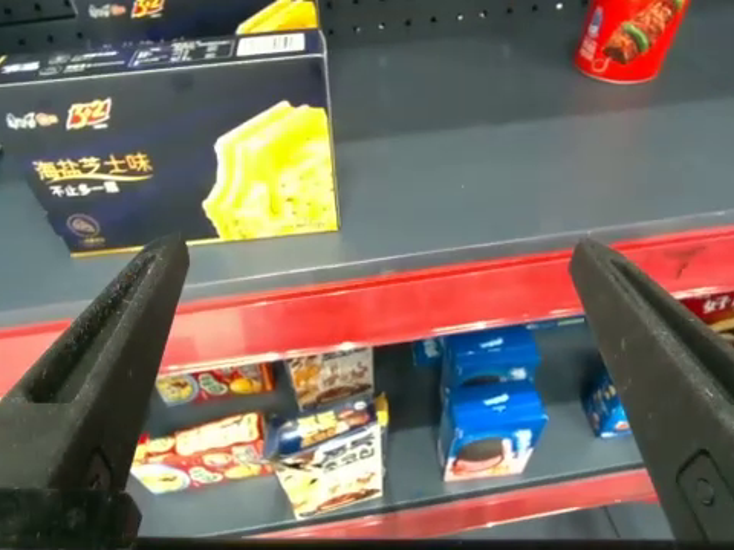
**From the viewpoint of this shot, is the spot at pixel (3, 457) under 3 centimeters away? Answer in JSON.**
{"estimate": false}

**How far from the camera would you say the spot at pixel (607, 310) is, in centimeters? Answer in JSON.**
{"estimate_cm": 10.9}

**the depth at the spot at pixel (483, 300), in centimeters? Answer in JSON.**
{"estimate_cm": 27.7}

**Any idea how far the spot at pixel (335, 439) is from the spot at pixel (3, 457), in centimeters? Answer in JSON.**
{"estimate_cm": 42.8}

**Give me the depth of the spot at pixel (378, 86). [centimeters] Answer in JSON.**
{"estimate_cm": 41.5}

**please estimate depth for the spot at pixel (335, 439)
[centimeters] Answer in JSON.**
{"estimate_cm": 47.1}

